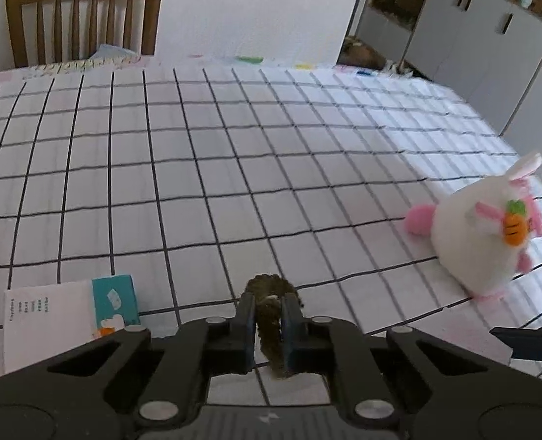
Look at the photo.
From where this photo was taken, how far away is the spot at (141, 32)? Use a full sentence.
The distance between the lens and the spot at (141, 32) is 86.0 centimeters.
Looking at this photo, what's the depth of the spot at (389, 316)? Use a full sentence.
The distance between the lens and the spot at (389, 316) is 24.8 centimeters.
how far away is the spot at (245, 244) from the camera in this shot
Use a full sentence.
In camera coordinates, the spot at (245, 244) has a depth of 26.7 centimeters.
